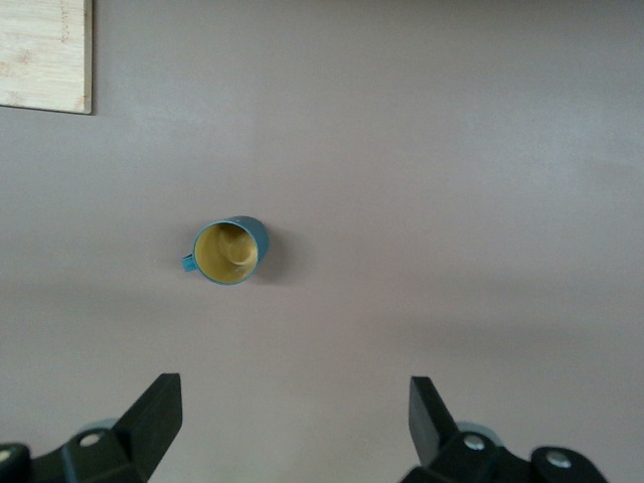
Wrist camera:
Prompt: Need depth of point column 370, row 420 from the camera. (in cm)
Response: 61.7

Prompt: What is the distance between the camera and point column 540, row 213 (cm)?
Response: 55.4

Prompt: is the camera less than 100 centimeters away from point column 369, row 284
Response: Yes

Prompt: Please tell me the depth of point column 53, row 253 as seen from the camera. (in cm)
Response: 58.8

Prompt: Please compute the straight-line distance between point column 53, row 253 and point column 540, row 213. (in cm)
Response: 72.5

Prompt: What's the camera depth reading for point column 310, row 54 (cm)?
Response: 52.9

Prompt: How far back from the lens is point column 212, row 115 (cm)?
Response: 54.7

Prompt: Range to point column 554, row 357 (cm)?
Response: 58.9

